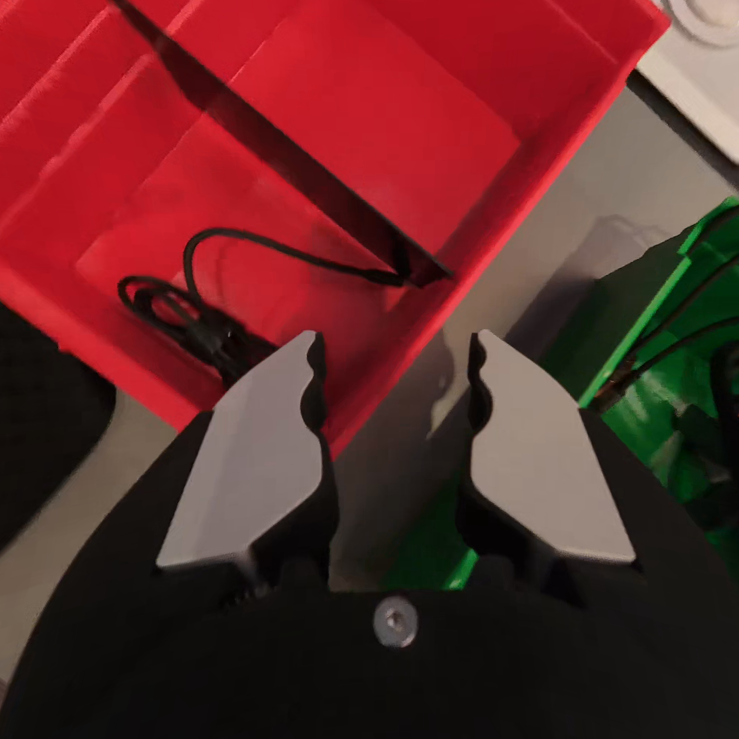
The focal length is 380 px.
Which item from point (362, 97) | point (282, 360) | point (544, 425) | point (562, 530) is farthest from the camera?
point (362, 97)

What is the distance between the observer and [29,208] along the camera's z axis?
0.698 ft

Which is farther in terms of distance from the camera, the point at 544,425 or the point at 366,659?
the point at 544,425

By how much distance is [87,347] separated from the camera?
0.694 ft

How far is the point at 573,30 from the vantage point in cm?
17.7

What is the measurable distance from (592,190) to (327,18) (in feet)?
0.710

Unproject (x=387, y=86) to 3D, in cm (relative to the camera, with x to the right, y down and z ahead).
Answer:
(1.4, -19.3, 25.2)

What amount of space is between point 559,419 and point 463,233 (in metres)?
0.198

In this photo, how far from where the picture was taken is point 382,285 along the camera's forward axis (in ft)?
0.846

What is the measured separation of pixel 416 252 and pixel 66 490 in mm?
268

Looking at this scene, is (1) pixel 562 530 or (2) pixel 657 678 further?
(1) pixel 562 530

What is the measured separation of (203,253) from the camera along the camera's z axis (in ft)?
0.842

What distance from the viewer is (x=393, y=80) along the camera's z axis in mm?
252

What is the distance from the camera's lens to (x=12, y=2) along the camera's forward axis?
15.5 centimetres

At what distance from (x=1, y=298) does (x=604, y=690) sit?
0.282 metres

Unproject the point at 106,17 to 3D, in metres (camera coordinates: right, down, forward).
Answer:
(-0.119, -0.161, 0.179)

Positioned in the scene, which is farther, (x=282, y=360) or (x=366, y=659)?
(x=282, y=360)

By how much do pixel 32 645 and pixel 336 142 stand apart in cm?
27.5

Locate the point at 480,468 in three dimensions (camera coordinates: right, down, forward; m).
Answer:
(0.023, 0.020, 0.076)

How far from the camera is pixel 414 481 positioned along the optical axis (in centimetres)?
26.3

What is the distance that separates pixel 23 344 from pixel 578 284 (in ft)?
1.170

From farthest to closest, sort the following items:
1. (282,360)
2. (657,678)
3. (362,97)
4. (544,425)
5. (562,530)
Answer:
(362,97), (282,360), (544,425), (562,530), (657,678)

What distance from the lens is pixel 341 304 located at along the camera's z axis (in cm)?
25.9
